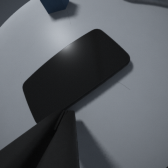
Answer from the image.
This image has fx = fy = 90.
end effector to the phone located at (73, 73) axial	1.7 cm
